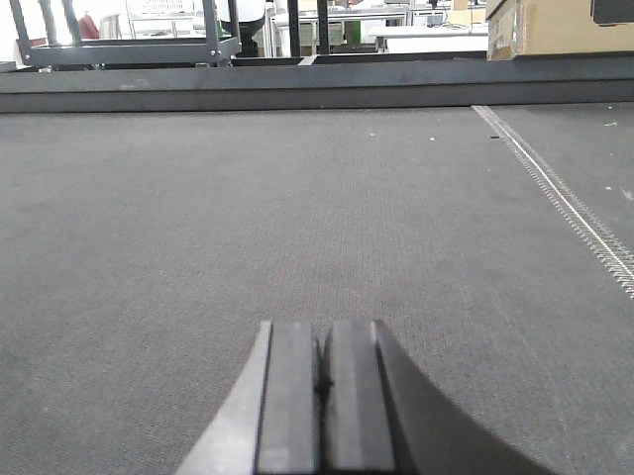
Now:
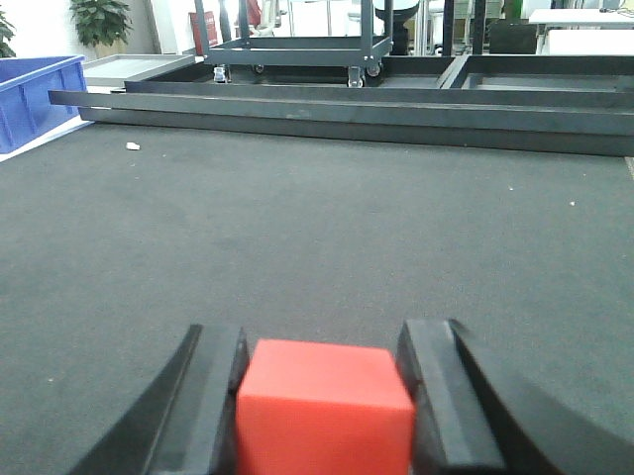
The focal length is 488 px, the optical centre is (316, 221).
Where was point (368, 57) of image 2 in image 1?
[215, 52]
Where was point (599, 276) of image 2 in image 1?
[470, 187]
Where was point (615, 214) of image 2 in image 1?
[473, 142]
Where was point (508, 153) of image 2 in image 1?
[365, 111]
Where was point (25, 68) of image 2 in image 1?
out of view
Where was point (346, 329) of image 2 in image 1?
[197, 266]
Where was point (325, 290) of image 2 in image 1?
[169, 234]
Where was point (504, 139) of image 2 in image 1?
[359, 97]
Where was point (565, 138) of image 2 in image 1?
[416, 91]
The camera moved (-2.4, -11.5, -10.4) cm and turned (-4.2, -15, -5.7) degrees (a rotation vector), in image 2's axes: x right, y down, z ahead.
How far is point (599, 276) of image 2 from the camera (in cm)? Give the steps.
Same point in image 1: (470, 187)
Lens distortion: small
Corrected for the turn = (470, 187) rotated by (4.2, 15, 5.7) degrees = (634, 168)
Disparity in y = 168 - 276 = -108 px
Pixels from centre = 168 - 221 = -53 px
Depth = (focal length * move down - pixels from centre * move ahead) / disparity = (488 * (-11.5) - (-53) * (-10.4)) / (-108) = (-5612 - 551.2) / (-108) = -6163.2 / (-108) = 57.1 cm
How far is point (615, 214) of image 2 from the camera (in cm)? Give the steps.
Same point in image 1: (473, 142)
Lens distortion: small
Corrected for the turn = (473, 142) rotated by (4.2, 15, 5.7) degrees = (645, 117)
Disparity in y = 117 - 214 = -97 px
Pixels from centre = 117 - 221 = -104 px
Depth = (focal length * move down - pixels from centre * move ahead) / disparity = (488 * (-11.5) - (-104) * (-10.4)) / (-97) = (-5612 - 1081.6) / (-97) = -6693.6 / (-97) = 69.0 cm
